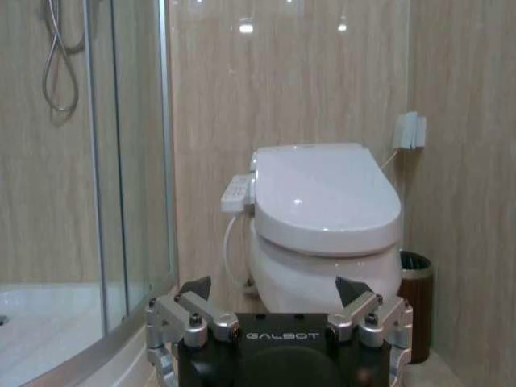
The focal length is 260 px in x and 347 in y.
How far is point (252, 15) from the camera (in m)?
1.208
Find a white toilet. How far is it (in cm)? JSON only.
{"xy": [325, 223], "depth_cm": 54.8}
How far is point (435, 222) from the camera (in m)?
1.027
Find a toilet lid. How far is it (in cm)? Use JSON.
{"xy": [326, 201], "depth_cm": 63.3}
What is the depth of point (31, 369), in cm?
83.1
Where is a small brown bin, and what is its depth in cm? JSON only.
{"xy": [416, 288], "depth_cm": 96.3}
